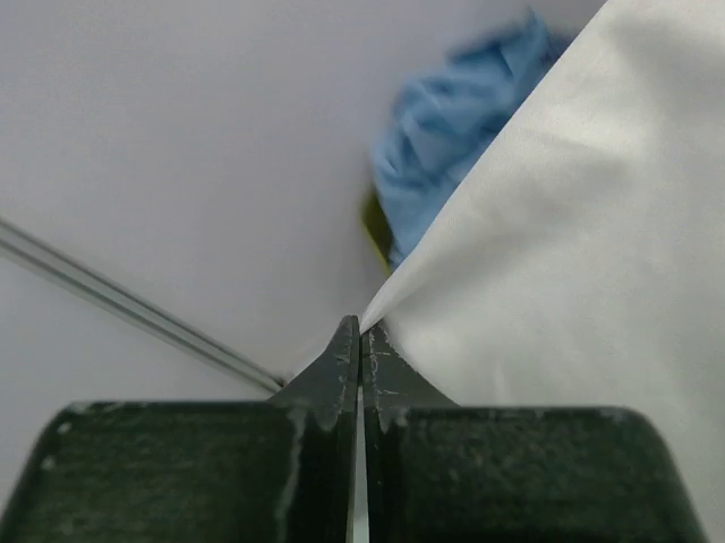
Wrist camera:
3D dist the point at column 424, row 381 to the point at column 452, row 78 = 23.9 inches.
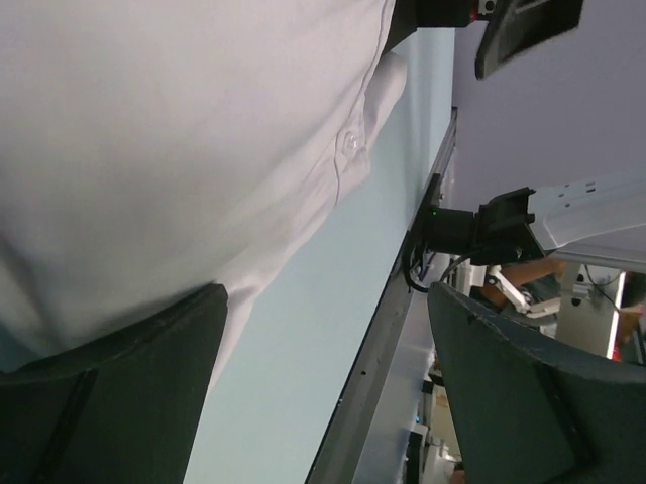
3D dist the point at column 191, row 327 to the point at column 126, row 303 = 0.8 inches.
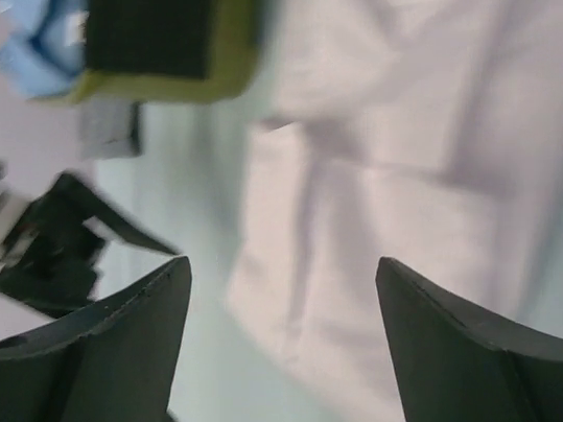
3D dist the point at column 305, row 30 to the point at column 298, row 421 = 14.9 inches.
